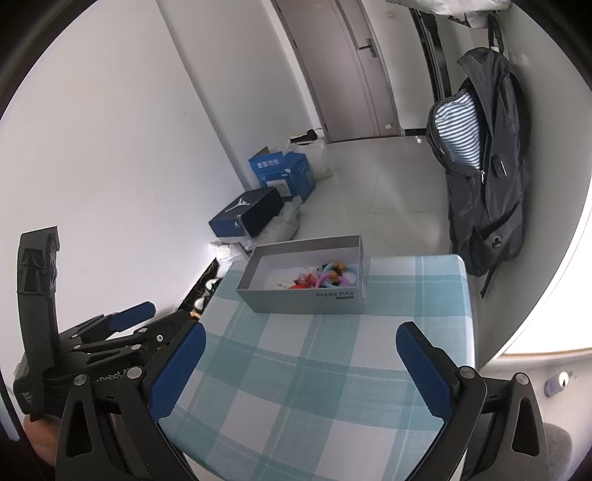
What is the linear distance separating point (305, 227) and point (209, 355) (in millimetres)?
1004

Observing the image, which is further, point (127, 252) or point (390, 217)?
point (390, 217)

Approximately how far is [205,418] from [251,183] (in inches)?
55.72

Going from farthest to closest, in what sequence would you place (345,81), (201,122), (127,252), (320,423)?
(345,81) → (201,122) → (127,252) → (320,423)

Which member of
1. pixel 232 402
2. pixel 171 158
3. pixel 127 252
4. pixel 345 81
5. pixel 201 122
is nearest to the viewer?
pixel 232 402

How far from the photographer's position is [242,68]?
1.19 meters

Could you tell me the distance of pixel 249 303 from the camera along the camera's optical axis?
0.35m

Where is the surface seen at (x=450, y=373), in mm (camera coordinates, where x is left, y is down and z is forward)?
(-53, 42, 61)

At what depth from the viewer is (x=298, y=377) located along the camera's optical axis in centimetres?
26.4

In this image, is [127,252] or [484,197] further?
[127,252]

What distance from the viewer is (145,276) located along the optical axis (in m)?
0.85

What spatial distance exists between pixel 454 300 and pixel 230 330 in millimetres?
348

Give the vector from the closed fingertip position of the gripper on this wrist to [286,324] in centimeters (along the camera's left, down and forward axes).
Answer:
(2.5, 6.6, 20.2)

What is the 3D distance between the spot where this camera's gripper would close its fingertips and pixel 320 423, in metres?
0.18

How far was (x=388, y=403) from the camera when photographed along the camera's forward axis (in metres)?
0.20

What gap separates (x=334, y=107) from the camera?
2002 mm

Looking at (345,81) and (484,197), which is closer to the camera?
(484,197)

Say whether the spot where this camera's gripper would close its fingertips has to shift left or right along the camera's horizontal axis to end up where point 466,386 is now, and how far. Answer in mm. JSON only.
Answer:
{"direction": "right", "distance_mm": 55}

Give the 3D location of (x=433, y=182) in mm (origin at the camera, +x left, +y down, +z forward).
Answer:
(-812, -462, 1197)

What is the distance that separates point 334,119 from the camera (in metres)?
2.11

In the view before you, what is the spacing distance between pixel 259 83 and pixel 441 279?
6.066 ft

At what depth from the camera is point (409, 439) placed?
16.3 cm

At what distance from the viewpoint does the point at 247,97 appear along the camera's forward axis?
4.269 feet

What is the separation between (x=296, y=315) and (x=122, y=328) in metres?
0.24

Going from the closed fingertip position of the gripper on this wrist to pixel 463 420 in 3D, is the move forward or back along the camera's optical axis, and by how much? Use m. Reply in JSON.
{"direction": "back", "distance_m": 0.089}

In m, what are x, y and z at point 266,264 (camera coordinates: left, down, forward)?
(0.066, 0.014, 0.404)

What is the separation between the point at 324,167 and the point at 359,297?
58.08 inches
